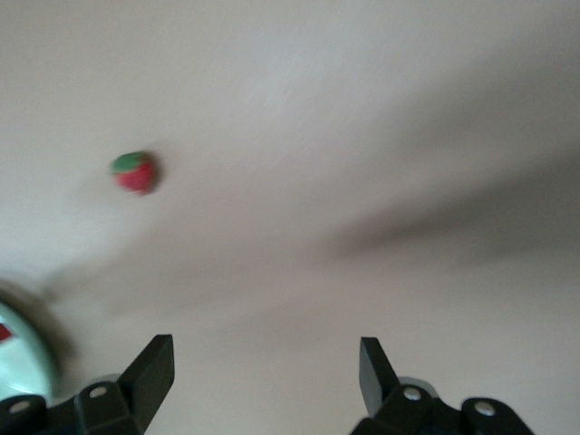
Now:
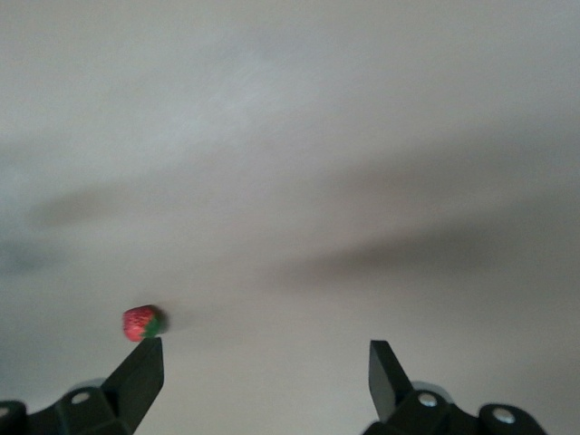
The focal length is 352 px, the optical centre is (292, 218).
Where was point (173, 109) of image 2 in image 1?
[261, 53]
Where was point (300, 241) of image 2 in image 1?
[449, 187]
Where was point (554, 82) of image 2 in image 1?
out of view
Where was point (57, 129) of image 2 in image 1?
[142, 113]
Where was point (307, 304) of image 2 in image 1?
[468, 267]
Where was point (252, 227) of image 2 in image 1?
[381, 180]
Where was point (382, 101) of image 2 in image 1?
out of view
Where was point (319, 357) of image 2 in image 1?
[491, 333]
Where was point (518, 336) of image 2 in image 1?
out of view
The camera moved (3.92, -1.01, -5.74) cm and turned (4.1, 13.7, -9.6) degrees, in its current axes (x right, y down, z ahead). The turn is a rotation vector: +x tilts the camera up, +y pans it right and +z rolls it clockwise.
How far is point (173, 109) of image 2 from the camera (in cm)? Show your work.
In image 1: (261, 53)
Lens distortion: small
Without the rotation = (261, 53) rotated by (-4.1, -13.7, 9.6) degrees = (202, 67)
Shift in y = 67 - 109 = -42 px
Pixels from centre = 67 - 218 = -151 px
Depth = (focal length × move down - pixels from centre × move ahead) / shift = (352 × (-1.01) - (-151) × (-5.74)) / (-42) = (-355.52 - 866.74) / (-42) = -1222.26 / (-42) = 29.1 cm
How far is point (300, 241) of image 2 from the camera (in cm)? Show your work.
In image 1: (449, 187)
Lens distortion: small
Without the rotation = (449, 187) rotated by (-4.1, -13.7, 9.6) degrees = (357, 231)
Shift in x = 357 - 300 = 57 px
Pixels from centre = 357 - 292 = 65 px
Depth = (focal length × move right - pixels from centre × move ahead) / shift = (352 × 3.92 - 65 × (-5.74)) / 57 = (1379.84 - (-373.1)) / 57 = 1752.94 / 57 = 30.8 cm
